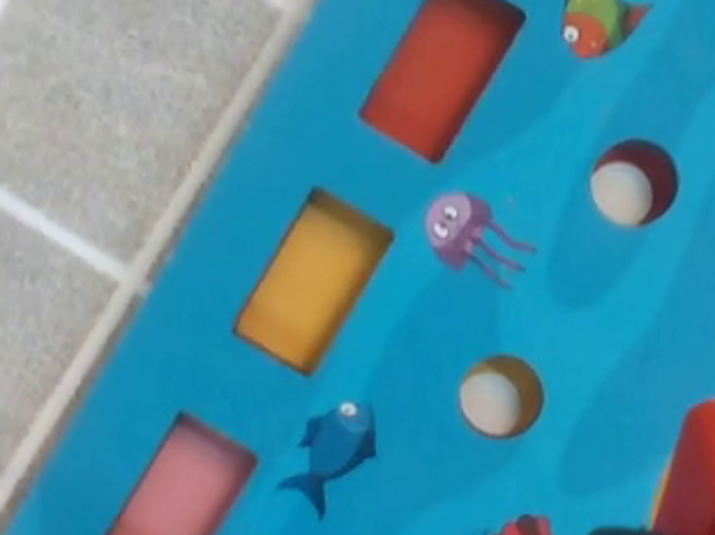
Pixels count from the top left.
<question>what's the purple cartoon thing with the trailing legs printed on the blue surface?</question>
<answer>It's a cartoon jellyfish.</answer>
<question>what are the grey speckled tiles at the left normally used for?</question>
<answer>Covering a floor</answer>
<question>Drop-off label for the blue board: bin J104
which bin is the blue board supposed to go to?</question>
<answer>The blue board goes to bin J104.</answer>
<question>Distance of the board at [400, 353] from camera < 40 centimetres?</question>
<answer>yes</answer>
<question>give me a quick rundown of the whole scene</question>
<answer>A blue board printed with cartoon sea creatures lies at an angle next to grey tiles with pale joints. It has rectangular cutouts showing red, yellow and pink, plus two round holes with something pale inside each. Part of a red object shows at the right edge.</answer>
